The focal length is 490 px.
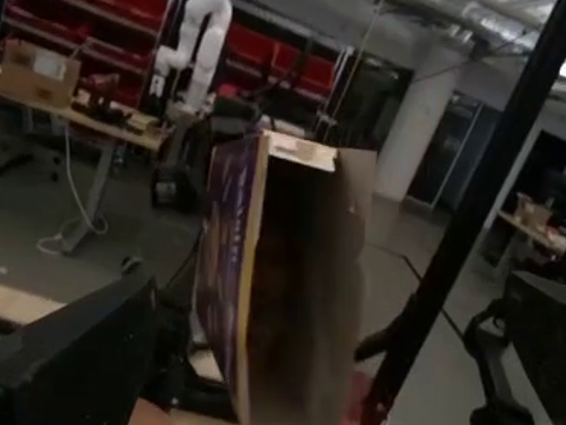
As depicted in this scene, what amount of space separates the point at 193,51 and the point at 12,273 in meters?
1.41

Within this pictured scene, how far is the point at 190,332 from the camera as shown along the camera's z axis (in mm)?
789

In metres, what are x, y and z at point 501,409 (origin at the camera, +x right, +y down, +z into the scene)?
(0.362, 0.325, 0.801)

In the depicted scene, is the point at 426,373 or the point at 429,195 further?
the point at 429,195

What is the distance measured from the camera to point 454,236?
0.70m

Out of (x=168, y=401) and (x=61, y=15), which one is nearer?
(x=168, y=401)

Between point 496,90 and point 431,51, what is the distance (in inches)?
34.91

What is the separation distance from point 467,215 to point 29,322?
69.7 centimetres

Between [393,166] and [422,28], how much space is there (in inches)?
59.13

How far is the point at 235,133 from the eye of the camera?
1.961ft

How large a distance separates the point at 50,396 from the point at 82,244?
3101mm

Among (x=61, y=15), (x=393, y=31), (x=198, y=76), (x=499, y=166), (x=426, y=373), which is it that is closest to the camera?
(x=499, y=166)

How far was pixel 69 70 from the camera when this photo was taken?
2.48 meters

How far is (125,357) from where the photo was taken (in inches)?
3.52

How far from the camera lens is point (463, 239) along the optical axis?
0.69 m

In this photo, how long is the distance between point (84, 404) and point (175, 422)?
0.72 meters

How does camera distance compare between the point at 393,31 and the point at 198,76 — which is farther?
the point at 393,31

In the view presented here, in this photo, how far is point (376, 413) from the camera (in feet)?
2.42

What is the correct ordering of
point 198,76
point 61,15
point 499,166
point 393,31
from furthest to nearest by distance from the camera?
point 393,31 > point 61,15 > point 198,76 > point 499,166

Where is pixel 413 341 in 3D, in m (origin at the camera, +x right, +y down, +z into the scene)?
(0.197, 0.195, 0.738)

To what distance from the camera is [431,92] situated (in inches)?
210.46

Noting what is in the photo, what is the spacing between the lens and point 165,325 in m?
0.73

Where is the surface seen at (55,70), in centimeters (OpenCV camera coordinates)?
(-112.6, -70.2, 245.7)
